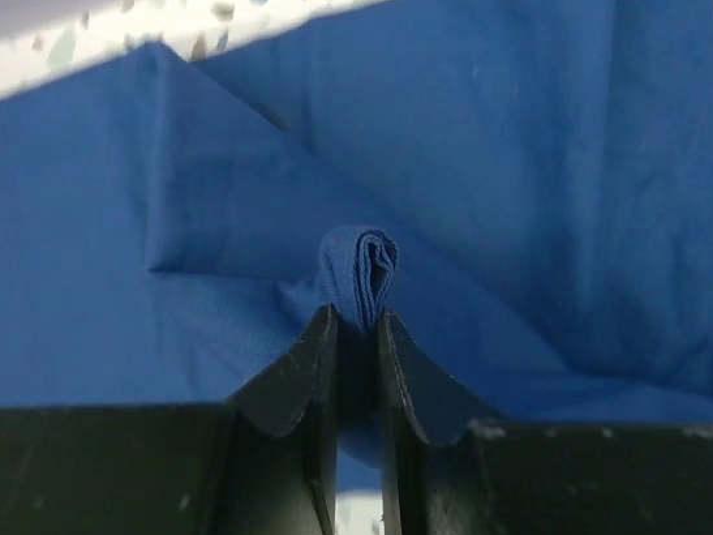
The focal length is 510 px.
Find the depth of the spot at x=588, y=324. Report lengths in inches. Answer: 11.7 inches
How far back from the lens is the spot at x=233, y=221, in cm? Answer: 33.3 centimetres
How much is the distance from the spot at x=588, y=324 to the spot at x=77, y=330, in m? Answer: 0.338 metres
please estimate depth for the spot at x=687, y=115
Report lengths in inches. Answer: 11.3 inches
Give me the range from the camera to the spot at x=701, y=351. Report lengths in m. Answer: 0.284 metres
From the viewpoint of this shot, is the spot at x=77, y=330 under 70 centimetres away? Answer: yes
